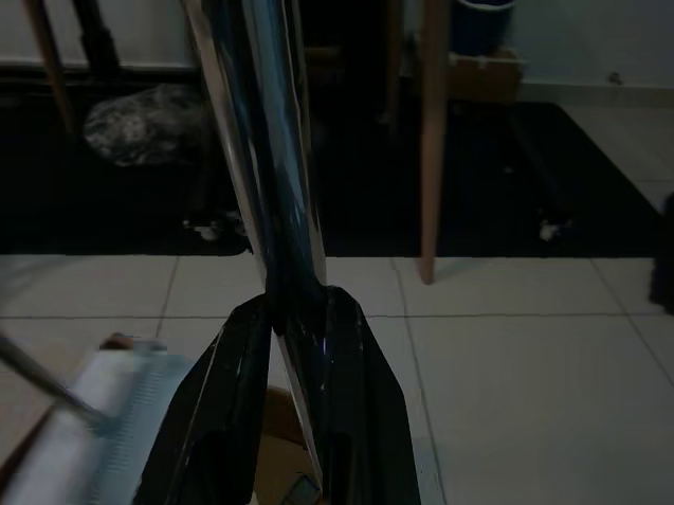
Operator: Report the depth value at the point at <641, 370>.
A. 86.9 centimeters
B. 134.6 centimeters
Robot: A
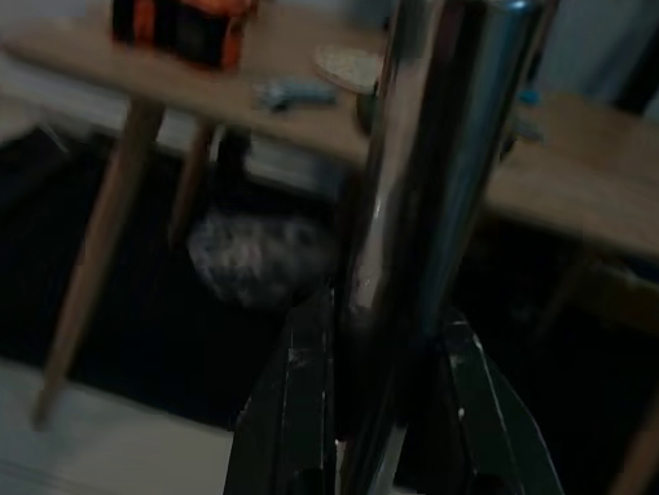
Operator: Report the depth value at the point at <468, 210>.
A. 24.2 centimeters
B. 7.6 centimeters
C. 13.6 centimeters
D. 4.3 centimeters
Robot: B
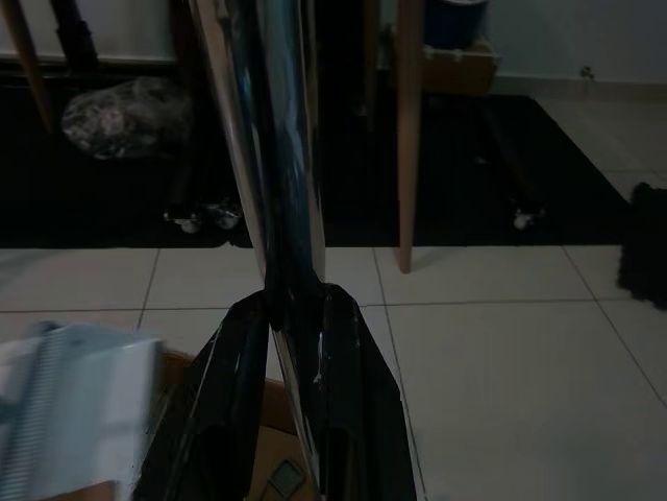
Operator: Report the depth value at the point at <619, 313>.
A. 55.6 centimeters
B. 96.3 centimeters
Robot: B
